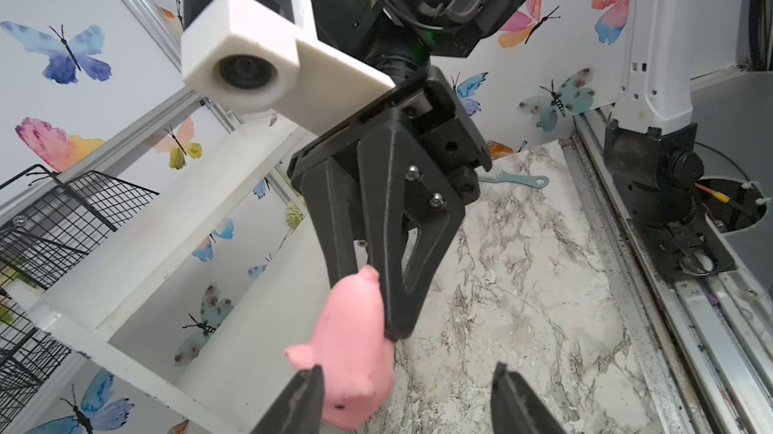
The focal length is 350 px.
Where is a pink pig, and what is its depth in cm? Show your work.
Position in the image: (351, 349)
Edges: (325, 303), (382, 402)
Apparent span = sqrt((382 - 325)^2 + (402 - 303)^2) = 114 px
Actual span ≈ 3.7 cm
Depth = focal length * actual span / apparent span = 350 * 3.7 / 114 = 11.4 cm
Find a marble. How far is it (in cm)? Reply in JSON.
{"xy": [520, 304], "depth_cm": 48.6}
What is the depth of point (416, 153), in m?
0.152
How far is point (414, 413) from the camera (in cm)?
44.1
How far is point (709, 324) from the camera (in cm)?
36.7
